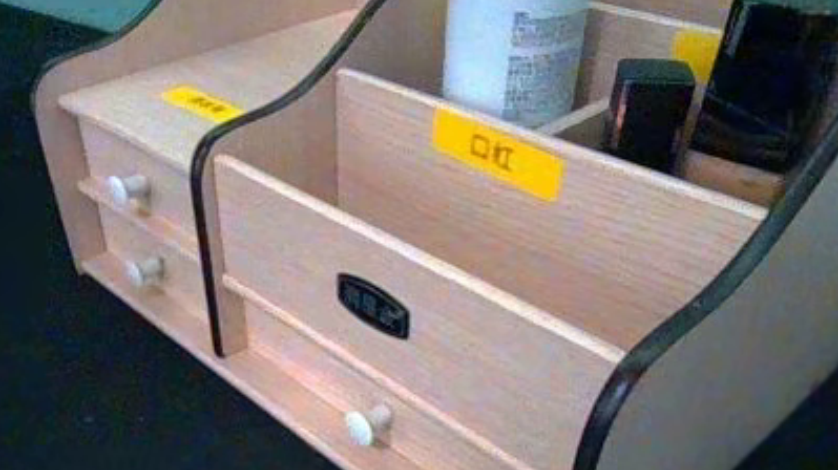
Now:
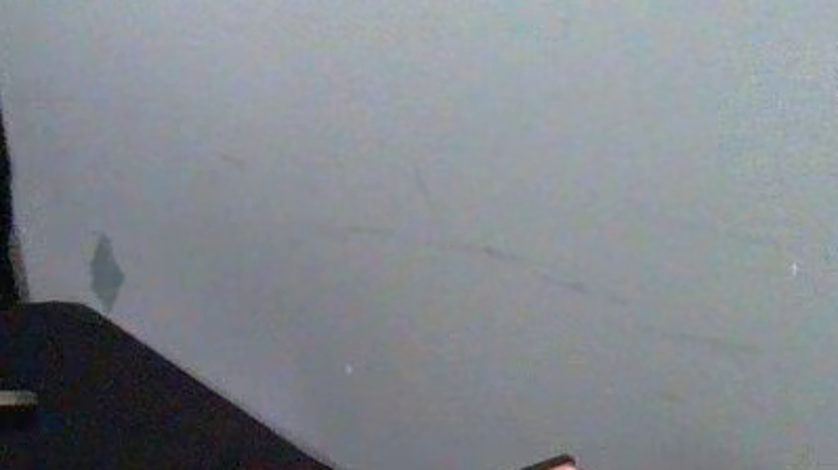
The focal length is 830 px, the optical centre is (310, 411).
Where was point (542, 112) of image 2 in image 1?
out of view
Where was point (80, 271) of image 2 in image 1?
out of view
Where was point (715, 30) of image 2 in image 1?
out of view
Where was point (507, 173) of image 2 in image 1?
out of view
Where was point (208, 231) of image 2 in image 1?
out of view
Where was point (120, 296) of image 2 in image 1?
out of view
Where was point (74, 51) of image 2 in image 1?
out of view
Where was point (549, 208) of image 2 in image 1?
out of view
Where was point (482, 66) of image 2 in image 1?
out of view
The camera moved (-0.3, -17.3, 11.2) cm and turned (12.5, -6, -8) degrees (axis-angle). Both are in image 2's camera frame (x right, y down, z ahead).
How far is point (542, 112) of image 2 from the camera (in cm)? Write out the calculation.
Match in image 1: out of view, so can't triangulate
Depth by eye ≈ 36.2 cm
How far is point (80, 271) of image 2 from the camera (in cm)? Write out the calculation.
Match in image 1: out of view, so can't triangulate
Depth by eye ≈ 81.8 cm
